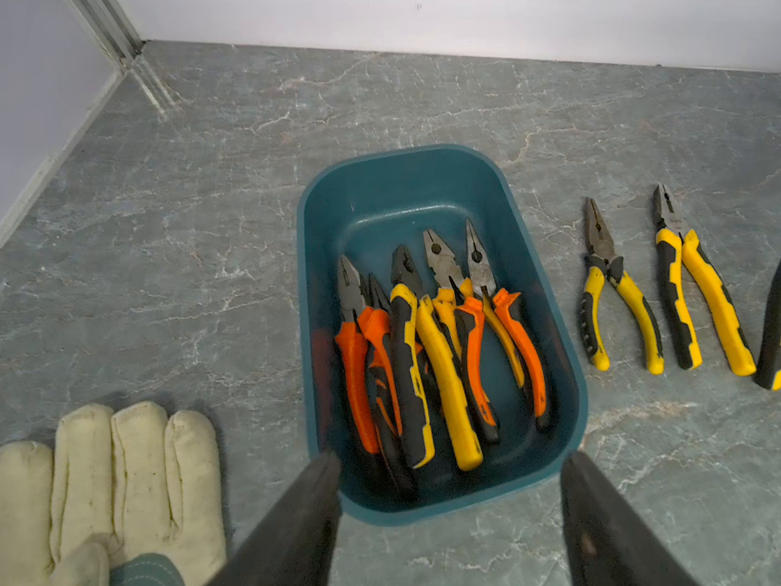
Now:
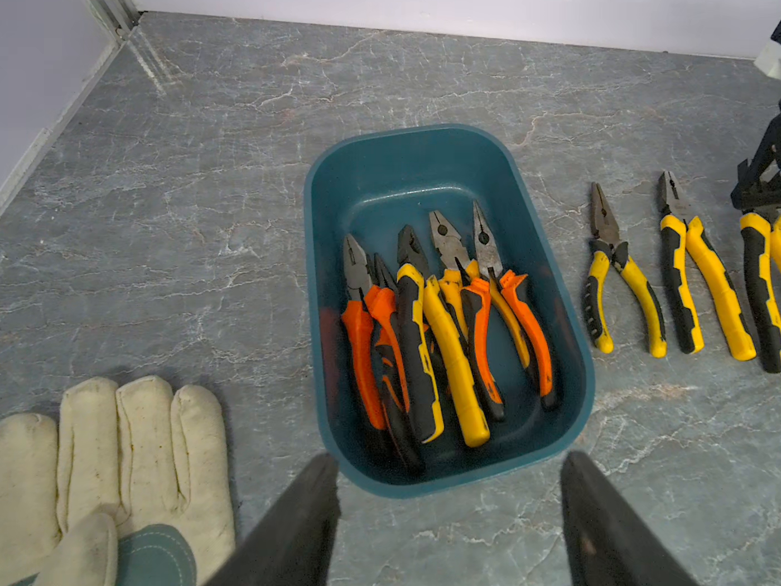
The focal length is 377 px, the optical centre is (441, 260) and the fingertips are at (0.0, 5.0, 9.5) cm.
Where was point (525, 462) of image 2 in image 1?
[521, 485]
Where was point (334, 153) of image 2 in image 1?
[330, 174]
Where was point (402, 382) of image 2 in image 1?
[394, 404]
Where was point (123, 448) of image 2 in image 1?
[117, 475]
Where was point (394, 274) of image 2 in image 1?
[387, 295]
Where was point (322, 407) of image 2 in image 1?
[312, 433]
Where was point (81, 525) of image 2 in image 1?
[73, 555]
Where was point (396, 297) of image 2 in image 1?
[390, 318]
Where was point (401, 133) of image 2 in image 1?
[396, 154]
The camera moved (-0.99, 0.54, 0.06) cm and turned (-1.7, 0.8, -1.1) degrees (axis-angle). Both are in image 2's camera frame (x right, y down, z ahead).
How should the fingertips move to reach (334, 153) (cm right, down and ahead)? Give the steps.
Match in image 1: (330, 174)
Lens distortion: small
With the camera's turn undone = (330, 174) rotated by (1.7, -0.8, 1.1) degrees = (325, 160)
Disparity in x = 325 - 334 = -9 px, too small to triangulate
Depth ~ 29.7 cm
Right of the camera ~ -8.4 cm
Down from the camera ~ -7.9 cm
Offset = (right, down, depth) - fingertips = (-8.4, -7.9, 29.7) - (0.0, 5.0, 9.5) = (-8.4, -12.9, 20.2) cm
Between the fingers? no
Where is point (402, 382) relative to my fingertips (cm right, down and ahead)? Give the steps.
Match in image 1: (394, 404)
Lens distortion: small
With the camera's turn undone = (394, 404) rotated by (1.7, -0.8, 1.1) degrees = (387, 391)
Disparity in x = 387 - 402 = -15 px
Pixels from centre = 387 - 441 = -54 px
Depth = (focal length * move right - pixels from centre * move ahead) / disparity = (377 * (-0.99) - (-54) * 0.06) / (-15) = (-373.23 - (-3.24)) / (-15) = -369.99 / (-15) = 24.7 cm
Right of the camera ~ -2.6 cm
Down from the camera ~ 7.5 cm
Offset = (right, down, depth) - fingertips = (-2.6, 7.5, 24.7) - (0.0, 5.0, 9.5) = (-2.6, 2.5, 15.2) cm
Between the fingers? no
